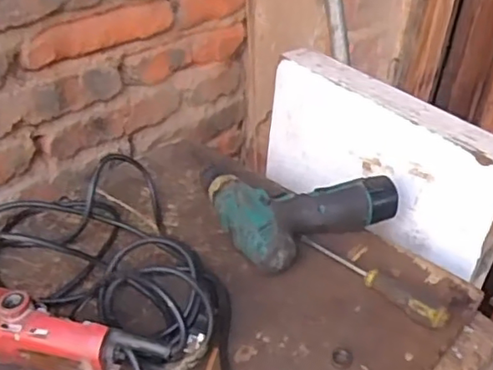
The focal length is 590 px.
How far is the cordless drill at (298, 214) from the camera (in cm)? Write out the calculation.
Edges: (205, 190), (397, 200)
Actual size ≈ 23.1 cm
Size in the image = √((397 - 205)² + (200 - 190)²) = 192 px
Depth = focal length × actual size / size in the image = 590 × 23.1 / 192 = 71.0 cm
